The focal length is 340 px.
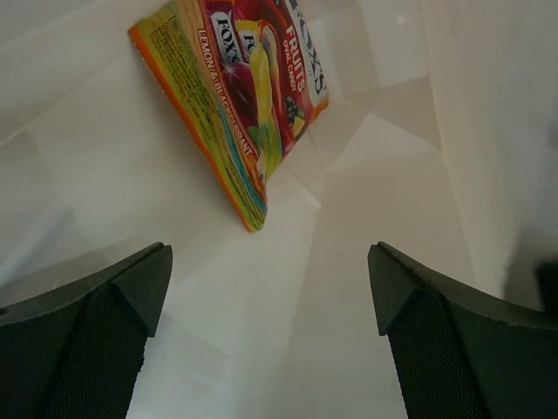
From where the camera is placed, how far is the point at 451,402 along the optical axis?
0.08m

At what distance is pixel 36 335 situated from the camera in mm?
70

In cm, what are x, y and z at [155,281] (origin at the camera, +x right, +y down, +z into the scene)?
(-5.2, 2.8, 13.7)

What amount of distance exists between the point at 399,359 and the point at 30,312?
10.2cm

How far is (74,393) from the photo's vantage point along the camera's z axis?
3.28 inches

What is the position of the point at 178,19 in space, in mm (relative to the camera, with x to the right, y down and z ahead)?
(-49, -88, 154)

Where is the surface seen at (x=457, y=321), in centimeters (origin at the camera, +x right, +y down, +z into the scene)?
(3.7, 2.4, 7.3)

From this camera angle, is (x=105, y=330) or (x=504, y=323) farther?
(x=105, y=330)

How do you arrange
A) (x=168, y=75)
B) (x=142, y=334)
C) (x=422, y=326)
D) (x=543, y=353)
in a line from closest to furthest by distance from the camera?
(x=543, y=353)
(x=422, y=326)
(x=142, y=334)
(x=168, y=75)

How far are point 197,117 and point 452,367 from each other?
0.484ft

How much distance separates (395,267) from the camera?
0.11m

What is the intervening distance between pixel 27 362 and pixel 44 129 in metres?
0.10

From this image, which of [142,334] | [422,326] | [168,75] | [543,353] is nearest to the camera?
[543,353]

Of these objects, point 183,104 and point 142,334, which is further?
point 183,104

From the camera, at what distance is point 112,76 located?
148 millimetres

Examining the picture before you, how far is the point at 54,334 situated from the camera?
0.07m

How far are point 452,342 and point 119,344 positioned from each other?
9.5 cm

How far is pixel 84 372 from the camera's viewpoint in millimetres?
87

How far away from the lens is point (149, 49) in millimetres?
147

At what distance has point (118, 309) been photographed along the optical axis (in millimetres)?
106

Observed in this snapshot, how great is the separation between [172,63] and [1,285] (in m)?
0.11

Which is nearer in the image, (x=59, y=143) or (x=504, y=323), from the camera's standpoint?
(x=504, y=323)

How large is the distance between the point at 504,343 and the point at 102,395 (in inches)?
3.99
